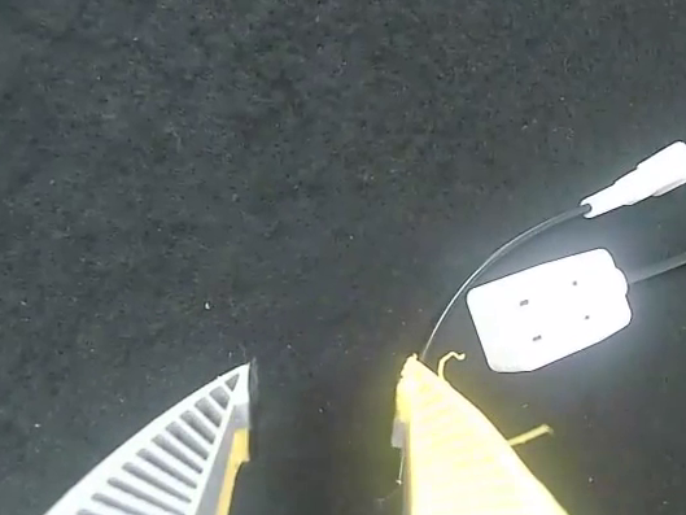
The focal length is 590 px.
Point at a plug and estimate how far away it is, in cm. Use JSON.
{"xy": [669, 169], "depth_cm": 20.5}
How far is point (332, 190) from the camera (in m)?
0.19
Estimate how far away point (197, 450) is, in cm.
10.4
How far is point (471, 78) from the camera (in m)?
0.21
